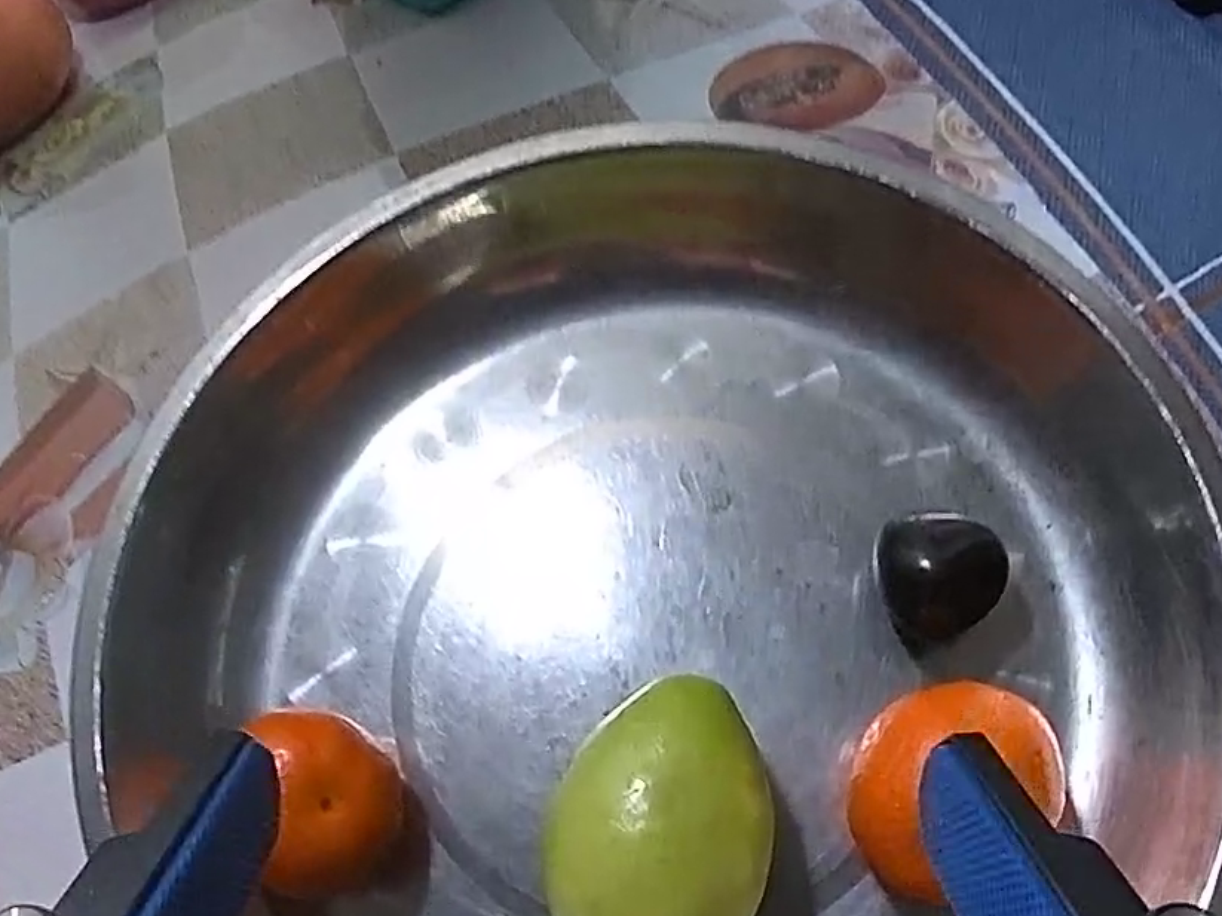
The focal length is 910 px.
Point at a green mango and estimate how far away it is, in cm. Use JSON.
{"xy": [657, 849], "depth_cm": 13.6}
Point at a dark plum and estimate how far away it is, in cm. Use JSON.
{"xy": [939, 576], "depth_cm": 16.3}
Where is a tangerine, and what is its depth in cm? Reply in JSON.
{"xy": [331, 797], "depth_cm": 15.3}
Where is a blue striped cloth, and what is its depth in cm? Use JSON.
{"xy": [1163, 70], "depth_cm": 23.6}
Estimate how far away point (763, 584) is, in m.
0.188
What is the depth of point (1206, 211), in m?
0.212
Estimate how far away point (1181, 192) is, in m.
0.215
